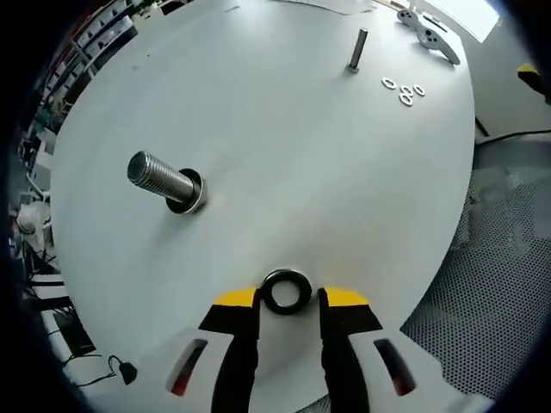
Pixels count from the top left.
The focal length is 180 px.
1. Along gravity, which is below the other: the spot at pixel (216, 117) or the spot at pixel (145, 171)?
The spot at pixel (216, 117).
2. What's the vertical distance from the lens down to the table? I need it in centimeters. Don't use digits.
Thirteen centimetres.
